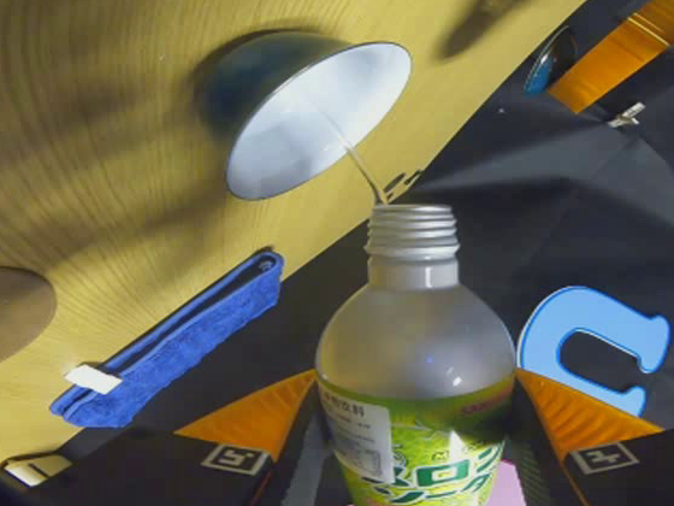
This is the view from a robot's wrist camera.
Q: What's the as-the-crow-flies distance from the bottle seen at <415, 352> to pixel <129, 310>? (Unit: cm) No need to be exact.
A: 21
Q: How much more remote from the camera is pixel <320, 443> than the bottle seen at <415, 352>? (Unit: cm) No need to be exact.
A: 2
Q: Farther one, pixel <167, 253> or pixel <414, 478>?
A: pixel <167, 253>
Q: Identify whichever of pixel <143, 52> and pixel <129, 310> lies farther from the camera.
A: pixel <129, 310>
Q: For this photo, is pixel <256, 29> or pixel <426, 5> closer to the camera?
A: pixel <256, 29>
